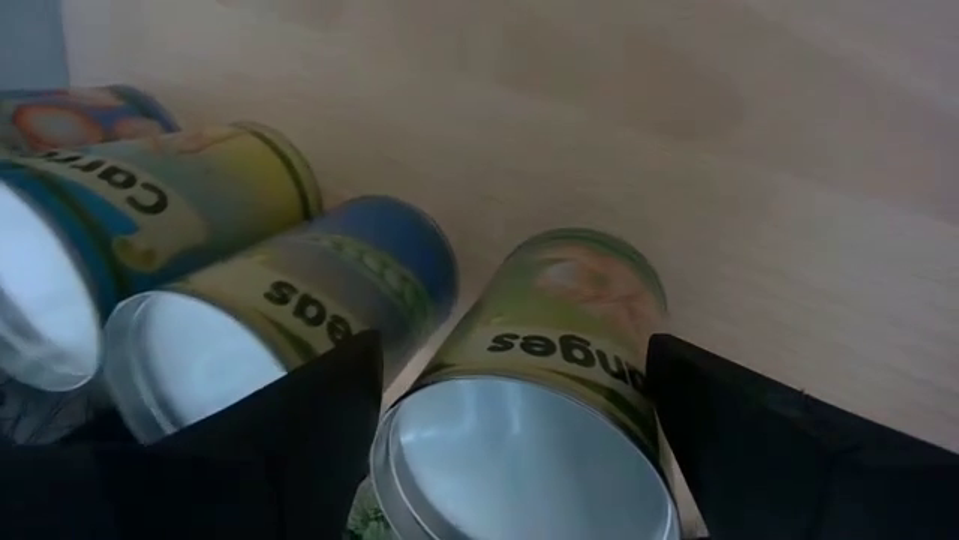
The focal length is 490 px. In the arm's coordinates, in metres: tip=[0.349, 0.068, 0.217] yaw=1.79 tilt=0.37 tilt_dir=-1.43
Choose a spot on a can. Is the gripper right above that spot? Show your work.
Can: at (514, 456)
Spot straight below the gripper: (527, 359)
Error right in the image ≈ 0.003 m
Error up in the image ≈ -0.011 m
Image right, in the arm's axes = (cos(yaw), sin(yaw)) = (cos(1.79), sin(1.79)) = (-0.217, 0.976)
Image up, in the arm's axes = (-sin(yaw), cos(yaw)) = (-0.976, -0.217)
Move = error right × image right + error up × image up = 0.003 × (-0.217, 0.976) + (-0.011) × (-0.976, -0.217) = (0.010, 0.005) m
New position = tip + move = (0.349, 0.068) + (0.010, 0.005) = (0.359, 0.073) m
Length of the move = √(0.010² + 0.005²) = 0.011 m
Lined up (within 0.02 m)? 0.011 < 0.02, so yes
